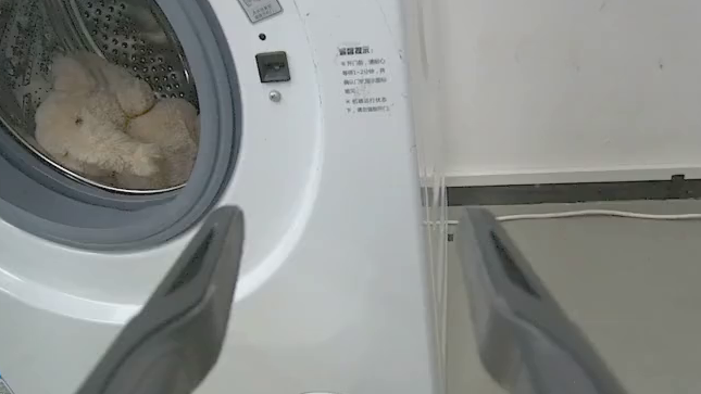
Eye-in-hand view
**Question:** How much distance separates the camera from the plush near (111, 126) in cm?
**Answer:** 59.7

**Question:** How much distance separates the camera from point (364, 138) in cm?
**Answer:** 37.4

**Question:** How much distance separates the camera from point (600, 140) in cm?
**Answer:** 89.8

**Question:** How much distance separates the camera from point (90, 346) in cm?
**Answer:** 56.8

